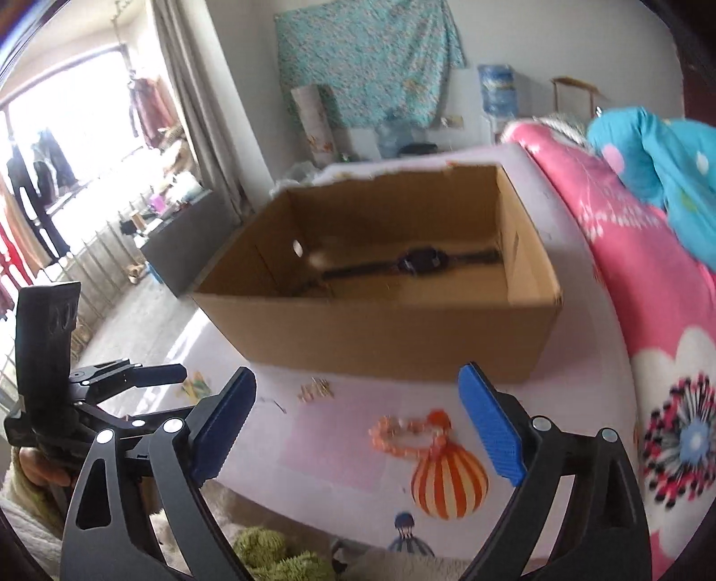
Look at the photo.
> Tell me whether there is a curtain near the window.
Yes, a curtain hangs near the window.
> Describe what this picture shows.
A gripper with blue pads reaches toward an open cardboard box holding a dark watch, on a table in a bright room with a bed and a window.
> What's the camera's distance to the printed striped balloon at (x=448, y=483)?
165 millimeters.
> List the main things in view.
Cardboard box, dark watch, beaded bracelet, table, pink bedding, water jug, curtain, hanging clothes, gripper
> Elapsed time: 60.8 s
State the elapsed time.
The elapsed time is 60.8 s.
